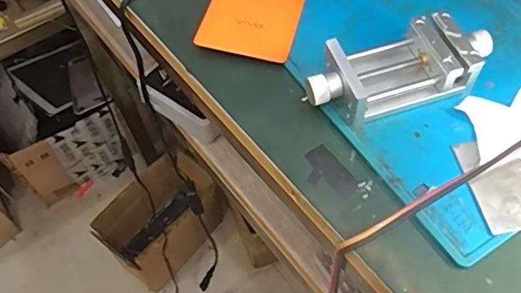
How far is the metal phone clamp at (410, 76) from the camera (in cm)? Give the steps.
Opposite edges: (305, 92), (493, 44)
True size: about 14.0 cm
Apparent size = sqrt((493 - 305)^2 + (92 - 44)^2) = 194 px
Focal length: about 500 px
Depth = focal length * true size / apparent size = 500 * 14.0 / 194 = 36.1 cm
